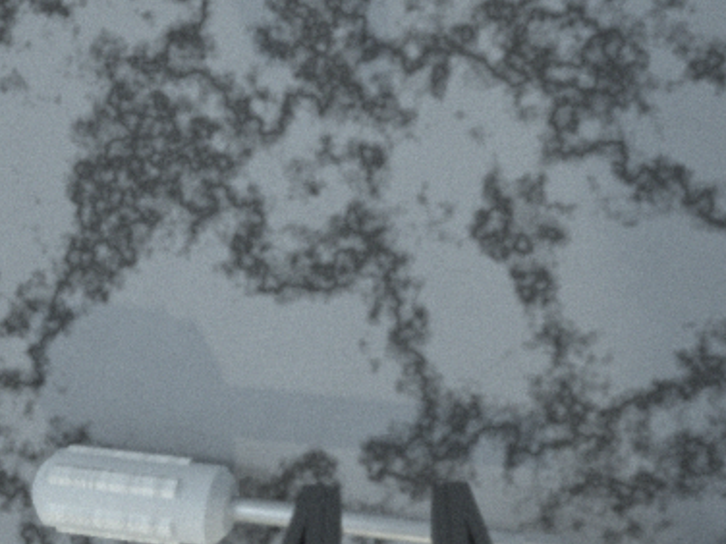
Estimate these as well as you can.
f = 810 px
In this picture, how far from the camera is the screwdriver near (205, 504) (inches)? 6.8 inches
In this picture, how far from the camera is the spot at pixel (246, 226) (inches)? 7.4 inches
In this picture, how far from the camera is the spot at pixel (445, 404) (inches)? 7.1 inches
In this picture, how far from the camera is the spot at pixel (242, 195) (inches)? 7.4 inches
